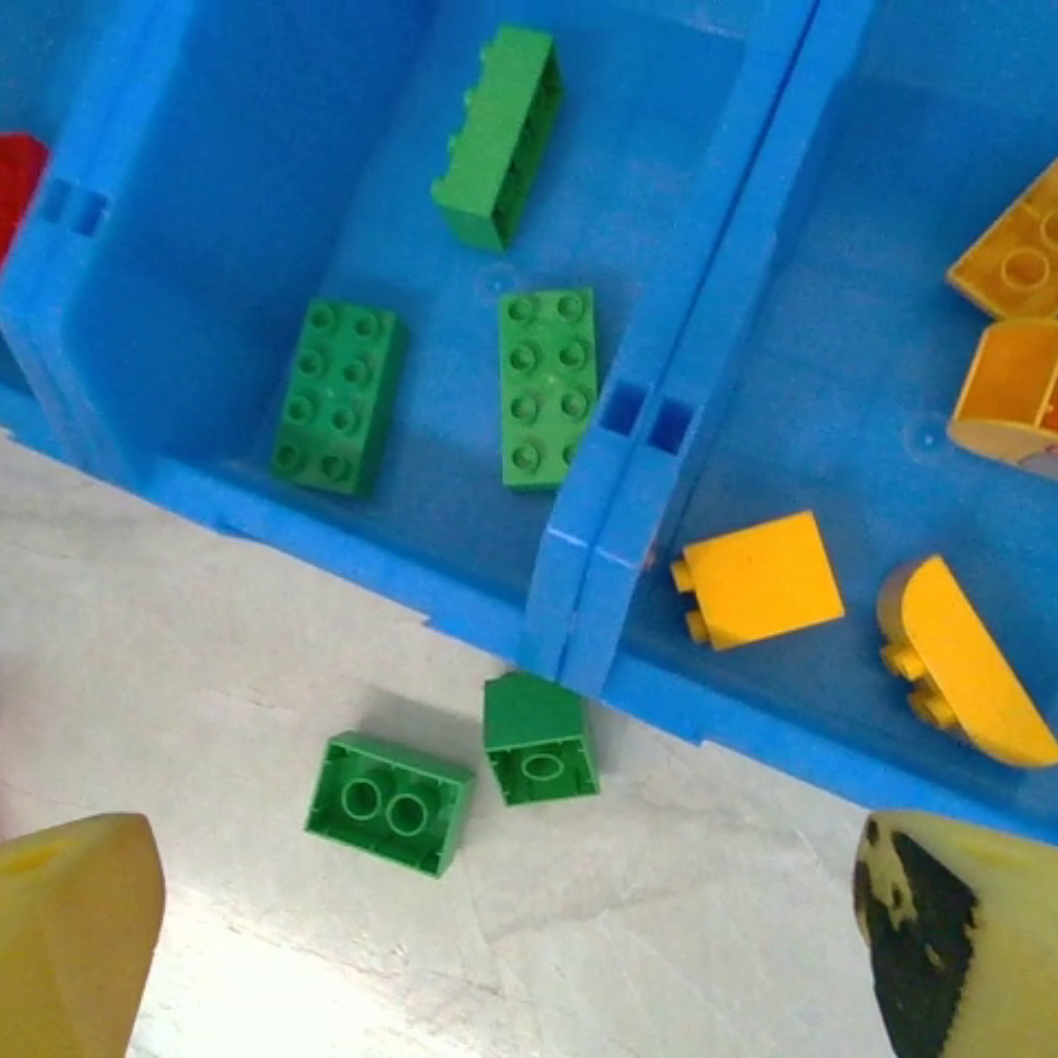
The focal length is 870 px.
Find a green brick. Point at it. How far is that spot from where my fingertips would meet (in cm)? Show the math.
Where the fingertips would meet: at (506, 858), depth ≈ 9.3 cm
Green brick: at (342, 384), depth ≈ 29.4 cm
Forward = object depth - fingertip depth = 29.4 - 9.3 = 20.1 cm
Right of the fingertips ≈ -5.2 cm
Down from the fingertips ≈ -8.5 cm
Straight-line distance = sqrt(forward^2 + right^2 + down^2) = sqrt(20.1^2 + (-5.2)^2 + (-8.5)^2) = 22.4 cm
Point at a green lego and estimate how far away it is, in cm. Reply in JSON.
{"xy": [510, 109], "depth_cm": 27.8}
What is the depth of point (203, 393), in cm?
27.5
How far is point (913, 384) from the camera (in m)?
0.279
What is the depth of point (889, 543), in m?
0.276
